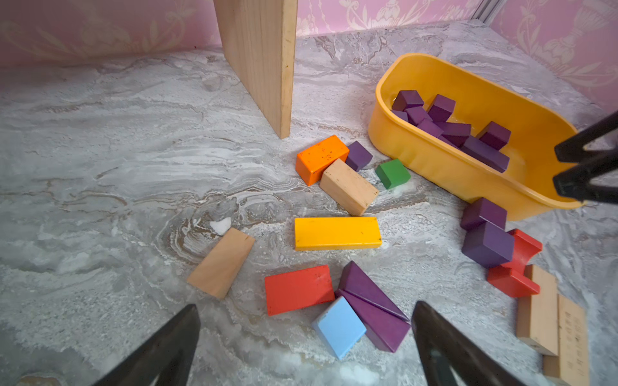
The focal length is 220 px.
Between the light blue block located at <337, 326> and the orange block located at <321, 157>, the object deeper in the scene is the orange block.
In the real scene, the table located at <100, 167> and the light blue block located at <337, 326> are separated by 29.7 cm, point to point.
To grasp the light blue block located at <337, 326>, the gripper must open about 3.2 cm.
